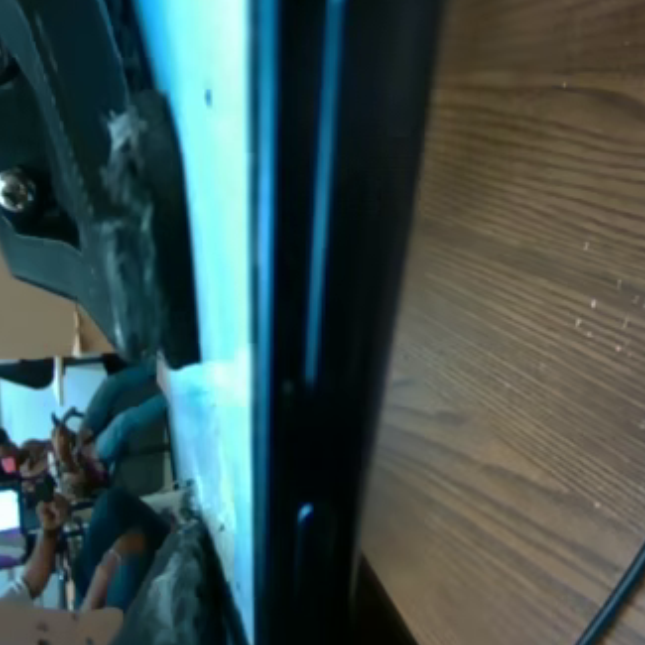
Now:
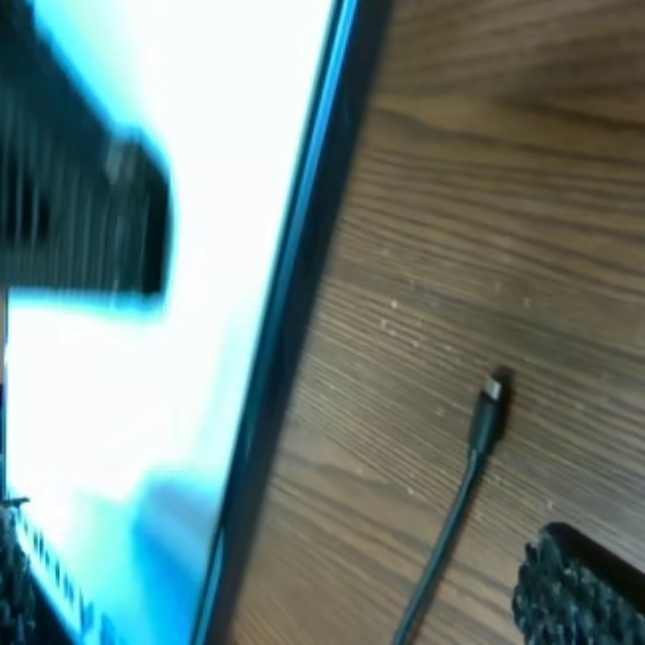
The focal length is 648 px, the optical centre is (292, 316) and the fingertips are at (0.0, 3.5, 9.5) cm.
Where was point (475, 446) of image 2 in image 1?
out of view
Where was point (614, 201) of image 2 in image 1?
out of view
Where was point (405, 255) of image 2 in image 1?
[613, 250]
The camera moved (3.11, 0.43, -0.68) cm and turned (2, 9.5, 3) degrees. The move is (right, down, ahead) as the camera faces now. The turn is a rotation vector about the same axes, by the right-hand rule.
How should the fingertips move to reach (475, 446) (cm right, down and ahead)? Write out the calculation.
Match in image 1: out of view, so can't triangulate
Estimated depth ≈ 23.6 cm
Right of the camera = (x − centre x) × depth / focal length = (475 − 292) × 23.6 / 648 = 6.7 cm
Down from the camera = (y − centre y) × depth / focal length = (446 − 316) × 23.6 / 648 = 4.7 cm
Offset = (right, down, depth) − fingertips = (6.7, 4.7, 23.6) − (0.0, 3.5, 9.5) = (6.7, 1.2, 14.1) cm
Is that point where the fingertips would close? no
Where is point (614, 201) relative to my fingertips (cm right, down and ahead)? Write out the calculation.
Match in image 1: out of view, so can't triangulate
Estimated depth ≈ 19.3 cm
Right of the camera = (x − centre x) × depth / focal length = (614 − 292) × 19.3 / 648 = 9.6 cm
Down from the camera = (y − centre y) × depth / focal length = (201 − 316) × 19.3 / 648 = -3.4 cm
Offset = (right, down, depth) − fingertips = (9.6, -3.4, 19.3) − (0.0, 3.5, 9.5) = (9.6, -6.9, 9.8) cm
Is that point where the fingertips would close? no
